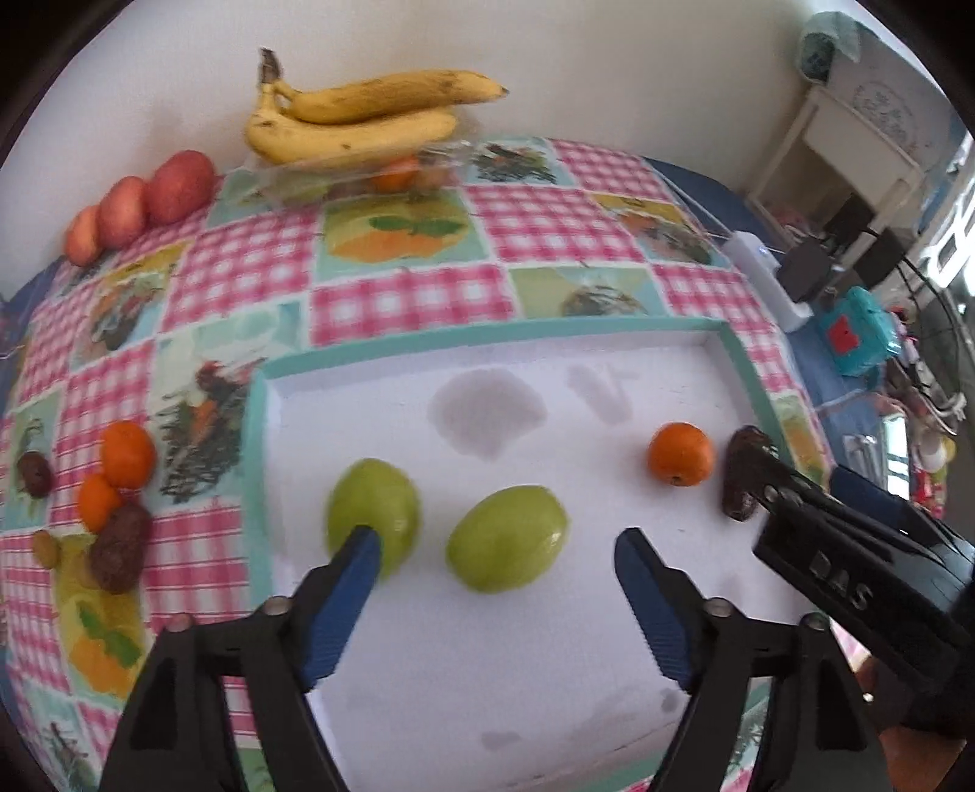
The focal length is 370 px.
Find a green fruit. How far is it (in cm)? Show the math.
Position in the image: (506, 543)
Edges: (460, 579), (557, 500)
Apparent span = √((557 − 460)² + (579 − 500)²) = 125 px
Physical span ≈ 5.0 cm
Depth = focal length × physical span ÷ apparent span = 370 × 5.0 ÷ 125 = 14.8 cm
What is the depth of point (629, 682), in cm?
14.6
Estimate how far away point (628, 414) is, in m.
0.206
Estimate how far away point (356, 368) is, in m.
0.178
